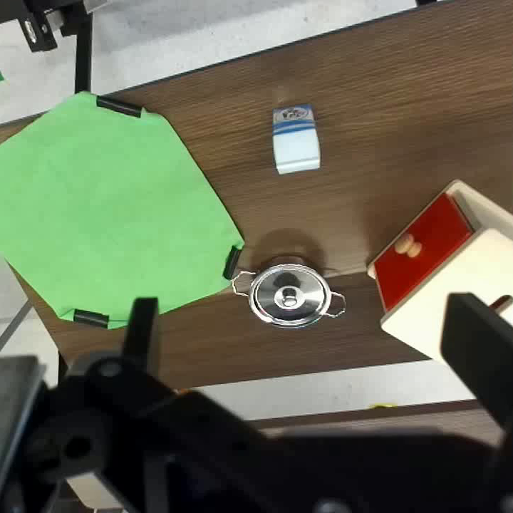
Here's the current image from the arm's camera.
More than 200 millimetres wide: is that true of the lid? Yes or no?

No

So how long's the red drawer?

119 millimetres

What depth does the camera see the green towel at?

652 millimetres

